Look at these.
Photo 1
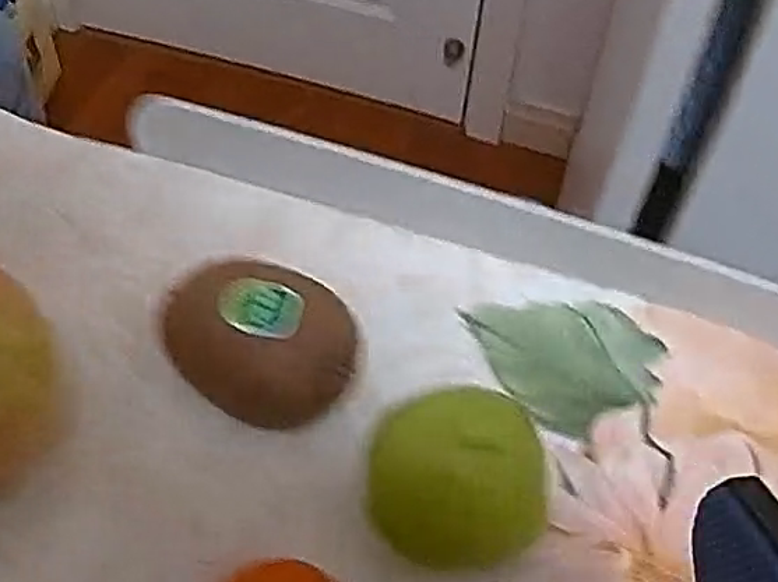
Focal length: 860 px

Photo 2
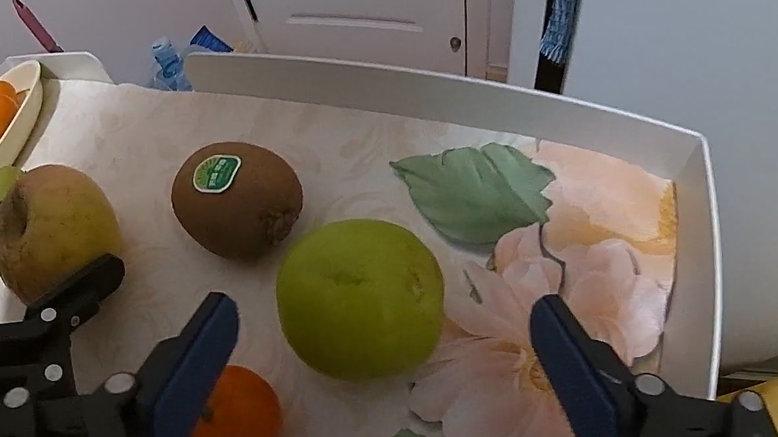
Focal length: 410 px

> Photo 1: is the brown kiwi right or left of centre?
left
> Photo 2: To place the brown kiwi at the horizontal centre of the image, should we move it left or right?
right
